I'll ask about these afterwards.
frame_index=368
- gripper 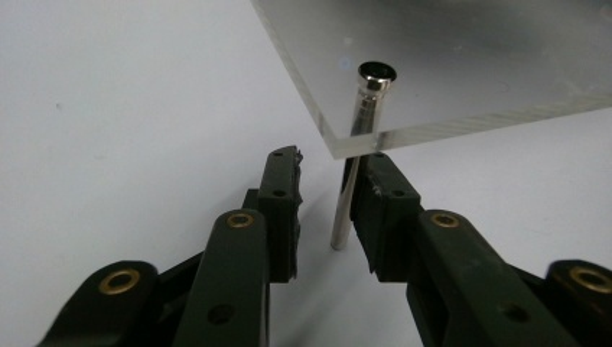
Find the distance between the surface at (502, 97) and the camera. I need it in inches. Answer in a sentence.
It's 6.7 inches away.
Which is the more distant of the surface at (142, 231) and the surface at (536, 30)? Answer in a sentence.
My answer is the surface at (536, 30).
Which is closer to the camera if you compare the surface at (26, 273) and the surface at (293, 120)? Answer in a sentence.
That's the surface at (26, 273).
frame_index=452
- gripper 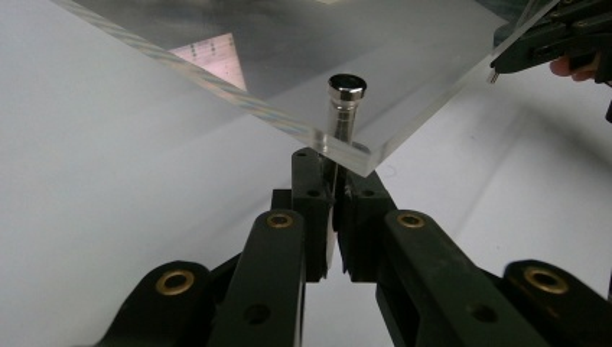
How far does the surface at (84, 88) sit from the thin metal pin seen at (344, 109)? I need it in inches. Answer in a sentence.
It comes to 6.4 inches.
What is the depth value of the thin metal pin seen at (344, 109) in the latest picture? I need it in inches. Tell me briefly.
Around 3.3 inches.
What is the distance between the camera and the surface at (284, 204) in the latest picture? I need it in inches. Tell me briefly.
3.5 inches or so.
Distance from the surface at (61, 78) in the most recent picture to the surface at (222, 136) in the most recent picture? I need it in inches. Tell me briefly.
About 3.7 inches.
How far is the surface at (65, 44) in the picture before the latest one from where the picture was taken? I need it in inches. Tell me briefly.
Estimated at 6.0 inches.
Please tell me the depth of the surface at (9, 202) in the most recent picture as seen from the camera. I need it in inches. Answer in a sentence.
Its depth is about 5.0 inches.
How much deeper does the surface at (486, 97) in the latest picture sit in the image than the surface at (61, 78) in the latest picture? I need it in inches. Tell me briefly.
by 5.0 inches
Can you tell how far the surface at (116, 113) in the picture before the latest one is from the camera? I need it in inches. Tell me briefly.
Somewhere near 5.2 inches.
